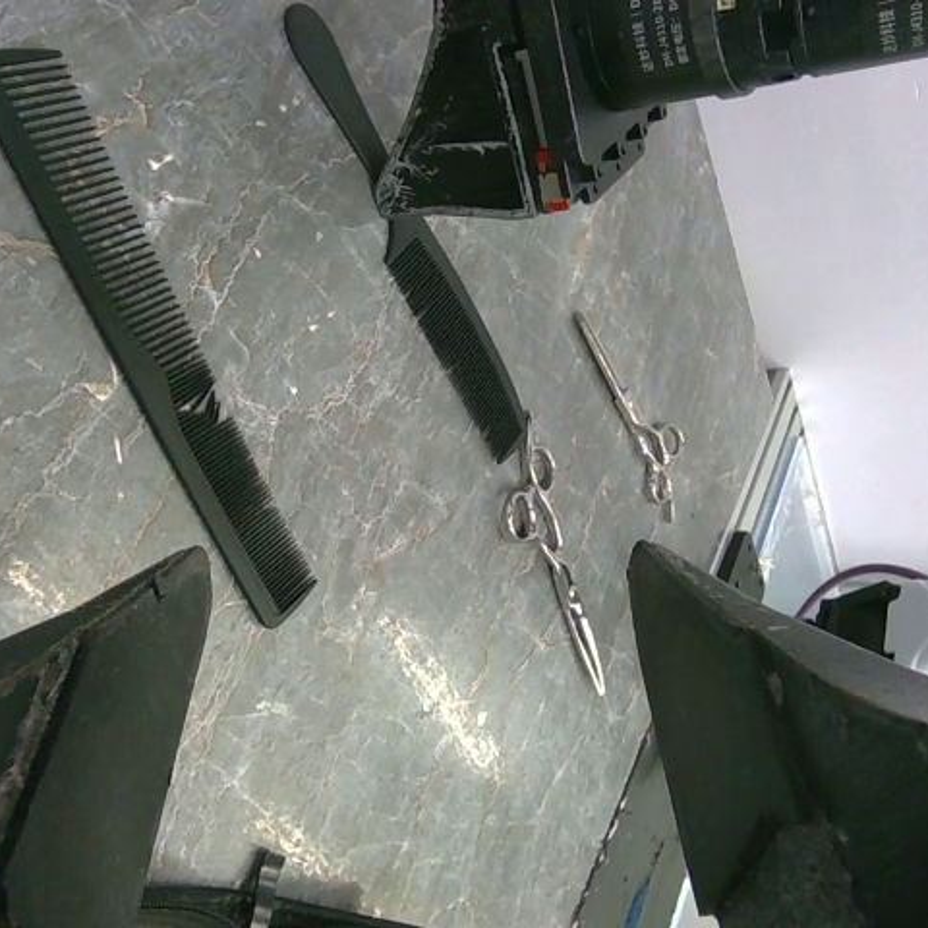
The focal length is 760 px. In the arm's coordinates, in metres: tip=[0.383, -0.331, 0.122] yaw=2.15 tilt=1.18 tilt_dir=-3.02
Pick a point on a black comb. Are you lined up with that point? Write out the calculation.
Black comb: at (26, 95)
Where the gripper would land if it went straight down: (144, 554)
Offset right in the image ≈ -0.042 m
Offset up in the image ≈ 0.122 m
Image right, in the arm's axes = (cos(yaw), sin(yaw)) = (cos(2.15), sin(2.15)) = (-0.547, 0.837)
Image up, in the arm's axes = (-sin(yaw), cos(yaw)) = (-0.837, -0.547)
Move = offset right * image right + offset up * image up = -0.042 * (-0.547, 0.837) + 0.122 * (-0.837, -0.547) = (-0.079, -0.102) m
Target = tip + move = (0.383, -0.331) + (-0.079, -0.102) = (0.304, -0.433) m
Distance to move = sqrt((-0.079)^2 + (-0.102)^2) = 0.129 m
Lined up (within 0.02 m)? 0.129 >= 0.02, so no
